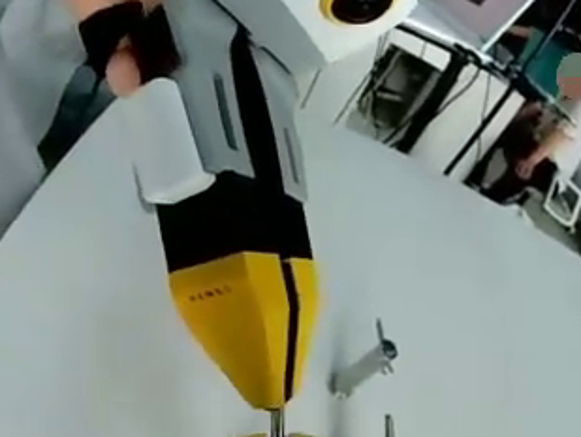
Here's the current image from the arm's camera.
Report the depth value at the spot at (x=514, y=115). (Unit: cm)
I'd say 203 centimeters.
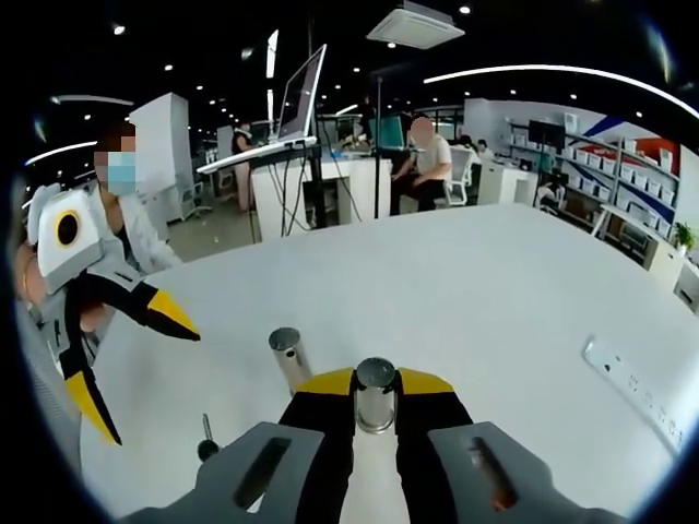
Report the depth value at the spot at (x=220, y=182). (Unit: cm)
I'd say 370 centimeters.
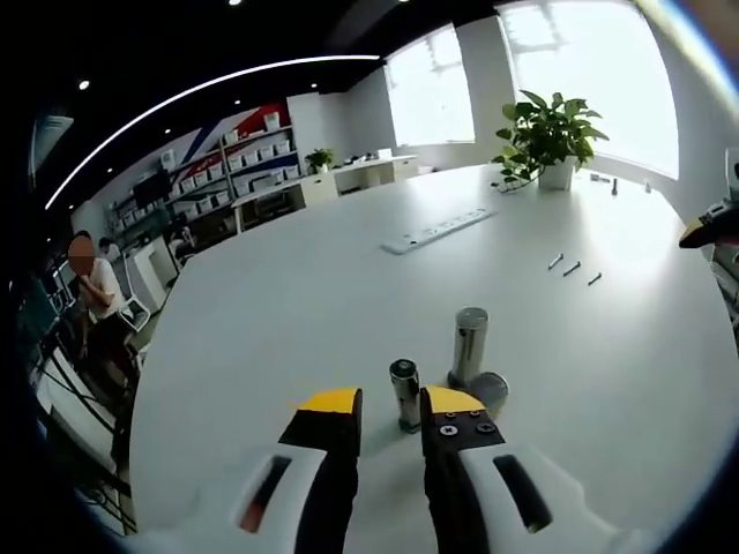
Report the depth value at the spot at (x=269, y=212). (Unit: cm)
I'd say 384 centimeters.
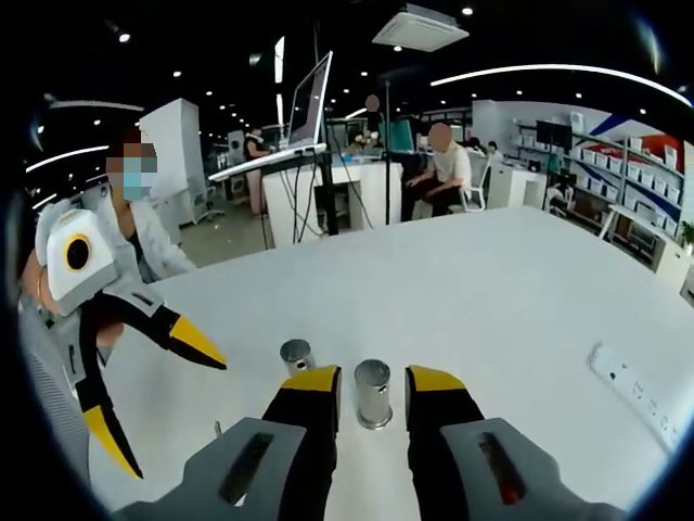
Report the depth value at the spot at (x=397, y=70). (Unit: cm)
I'd say 130 centimeters.
